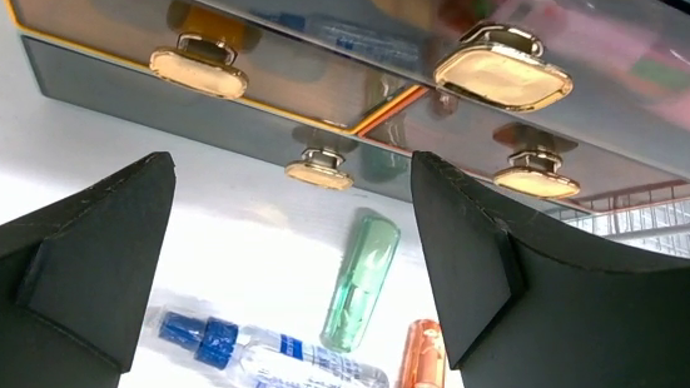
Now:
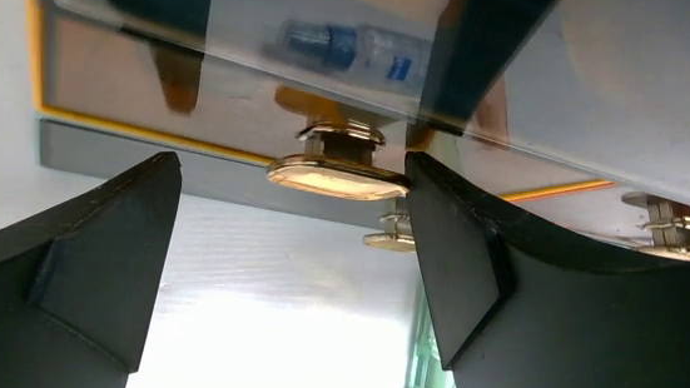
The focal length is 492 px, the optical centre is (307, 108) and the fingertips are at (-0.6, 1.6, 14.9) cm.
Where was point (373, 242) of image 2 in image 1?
[293, 171]
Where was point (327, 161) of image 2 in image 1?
[182, 53]
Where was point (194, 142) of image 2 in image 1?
[128, 59]
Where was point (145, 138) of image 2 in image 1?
[104, 58]
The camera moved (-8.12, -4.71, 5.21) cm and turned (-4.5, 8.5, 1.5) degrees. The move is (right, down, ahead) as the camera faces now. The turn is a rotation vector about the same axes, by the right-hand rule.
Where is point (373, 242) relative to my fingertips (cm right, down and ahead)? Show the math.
Same point in image 1: (293, 171)
Lens distortion: small
Without the rotation = (293, 171) rotated by (4.5, -8.5, -1.5) degrees = (221, 134)
Parallax in x = 221 - 373 = -152 px
Pixels from centre = 221 - 307 = -86 px
Depth = (focal length * move right - pixels from centre * move ahead) / parallax = (492 * (-8.12) - (-86) * 5.21) / (-152) = (-3995.04 - (-448.06)) / (-152) = -3546.98 / (-152) = 23.3 cm
Right of the camera = (x - centre x) * depth / focal length = (373 - 307) * 23.3 / 492 = 3.1 cm
Down from the camera = (y - centre y) * depth / focal length = (242 - 108) * 23.3 / 492 = 6.3 cm
Offset = (right, down, depth) - fingertips = (3.1, 6.3, 23.3) - (-0.6, 1.6, 14.9) = (3.7, 4.7, 8.4) cm
Would closing now pinch that exact spot? no
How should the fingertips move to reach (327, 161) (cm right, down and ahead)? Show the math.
Same point in image 1: (182, 53)
Lens distortion: small
Without the rotation = (182, 53) rotated by (4.5, -8.5, -1.5) degrees = (96, 14)
Parallax in x = 96 - 327 = -231 px
Pixels from centre = 96 - 307 = -211 px
Depth = (focal length * move right - pixels from centre * move ahead) / parallax = (492 * (-8.12) - (-211) * 5.21) / (-231) = (-3995.04 - (-1099.31)) / (-231) = -2895.73 / (-231) = 12.5 cm
Right of the camera = (x - centre x) * depth / focal length = (327 - 307) * 12.5 / 492 = 0.5 cm
Down from the camera = (y - centre y) * depth / focal length = (161 - 108) * 12.5 / 492 = 1.3 cm
Offset = (right, down, depth) - fingertips = (0.5, 1.3, 12.5) - (-0.6, 1.6, 14.9) = (1.1, -0.3, -2.4) cm
Would closing now pinch that exact spot? no
